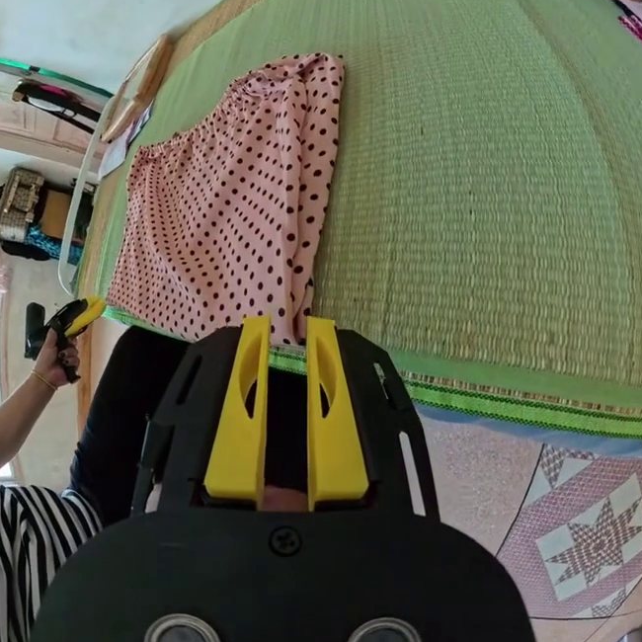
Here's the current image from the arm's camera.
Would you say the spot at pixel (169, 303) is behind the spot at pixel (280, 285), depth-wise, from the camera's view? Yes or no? yes
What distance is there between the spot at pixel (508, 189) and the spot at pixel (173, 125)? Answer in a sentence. The Euclidean distance from the spot at pixel (508, 189) to the spot at pixel (173, 125) measures 644 millimeters.
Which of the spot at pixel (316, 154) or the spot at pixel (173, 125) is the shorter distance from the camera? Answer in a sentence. The spot at pixel (316, 154) and the spot at pixel (173, 125) differ in depth, and the closer of them is the spot at pixel (316, 154).
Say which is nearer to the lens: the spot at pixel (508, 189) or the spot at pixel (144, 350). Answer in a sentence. Of the spot at pixel (508, 189) and the spot at pixel (144, 350), the camera is closer to the spot at pixel (508, 189).
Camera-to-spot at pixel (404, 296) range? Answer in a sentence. The z-distance from the camera to the spot at pixel (404, 296) is 200 millimeters.
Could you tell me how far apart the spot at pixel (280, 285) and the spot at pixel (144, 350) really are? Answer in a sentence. The direct distance between the spot at pixel (280, 285) and the spot at pixel (144, 350) works out to 325 millimeters.
